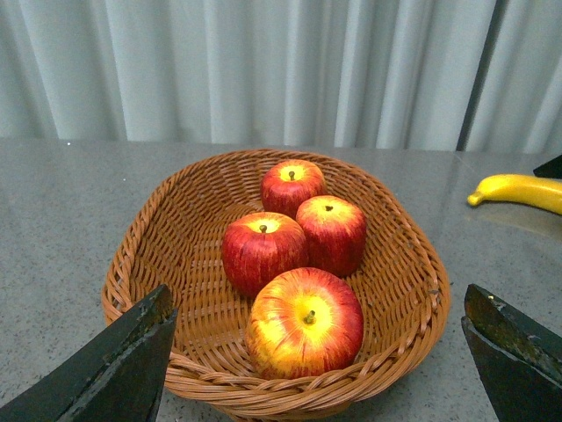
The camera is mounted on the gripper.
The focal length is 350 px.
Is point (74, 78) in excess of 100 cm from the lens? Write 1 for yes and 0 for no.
0
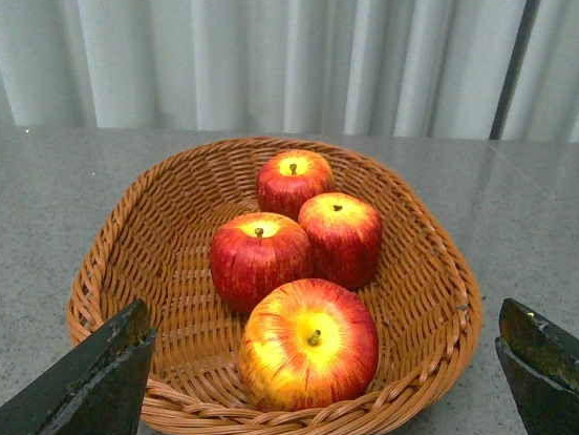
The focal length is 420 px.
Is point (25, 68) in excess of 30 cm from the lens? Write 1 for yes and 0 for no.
1
